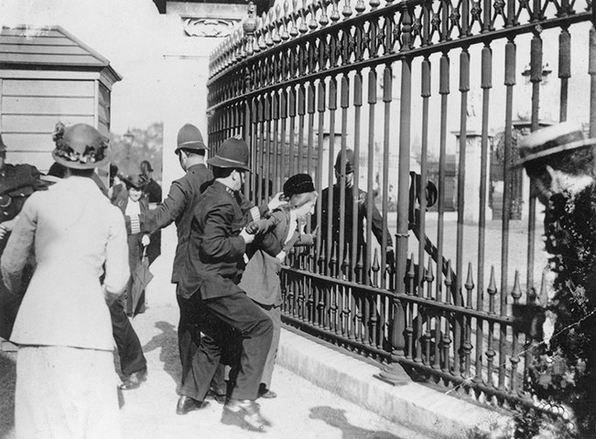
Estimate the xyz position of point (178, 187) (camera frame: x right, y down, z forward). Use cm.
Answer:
(-95, -25, 487)

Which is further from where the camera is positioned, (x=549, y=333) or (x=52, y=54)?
(x=52, y=54)

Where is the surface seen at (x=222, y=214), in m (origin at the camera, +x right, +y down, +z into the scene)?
(-0.50, -0.03, 3.99)

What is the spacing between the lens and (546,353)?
3271 millimetres

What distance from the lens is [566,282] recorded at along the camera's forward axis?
2969 millimetres

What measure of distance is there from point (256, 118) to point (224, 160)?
84.4 inches

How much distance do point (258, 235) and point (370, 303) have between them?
1.07 m

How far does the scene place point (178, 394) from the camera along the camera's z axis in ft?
14.8

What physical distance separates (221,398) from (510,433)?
2.15 m

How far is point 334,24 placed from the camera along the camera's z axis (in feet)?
16.3

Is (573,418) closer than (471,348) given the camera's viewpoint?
Yes

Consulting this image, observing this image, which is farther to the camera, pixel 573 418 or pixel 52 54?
pixel 52 54

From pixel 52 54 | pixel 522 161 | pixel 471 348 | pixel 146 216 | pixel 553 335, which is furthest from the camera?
pixel 52 54

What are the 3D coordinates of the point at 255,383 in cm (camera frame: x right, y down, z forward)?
(-28, 110, 408)

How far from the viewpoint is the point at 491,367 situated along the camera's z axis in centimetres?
381

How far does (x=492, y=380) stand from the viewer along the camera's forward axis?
150 inches

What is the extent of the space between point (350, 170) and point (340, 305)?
1.26 meters

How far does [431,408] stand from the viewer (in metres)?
3.83

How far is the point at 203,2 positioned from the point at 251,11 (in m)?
1.28

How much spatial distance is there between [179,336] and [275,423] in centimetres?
105

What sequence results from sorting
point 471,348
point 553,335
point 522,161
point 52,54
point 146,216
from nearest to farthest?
point 522,161, point 553,335, point 471,348, point 146,216, point 52,54

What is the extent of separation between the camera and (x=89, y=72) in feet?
26.4

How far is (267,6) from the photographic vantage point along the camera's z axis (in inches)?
321
